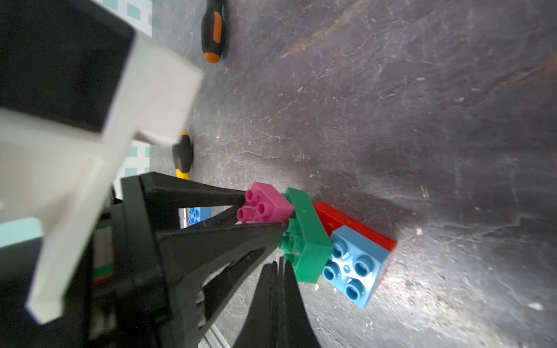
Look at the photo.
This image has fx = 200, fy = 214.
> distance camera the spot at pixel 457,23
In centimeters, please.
The camera is 11.3 cm from the spot at pixel 457,23.
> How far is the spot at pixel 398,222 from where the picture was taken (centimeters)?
Looks like 13.5 cm.
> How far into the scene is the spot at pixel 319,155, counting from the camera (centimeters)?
It's 17.8 cm away.
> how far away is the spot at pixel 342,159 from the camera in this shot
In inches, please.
Its depth is about 6.4 in.
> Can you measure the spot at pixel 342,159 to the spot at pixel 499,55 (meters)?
It's about 0.099 m.
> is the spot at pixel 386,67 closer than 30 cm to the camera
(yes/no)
Yes.
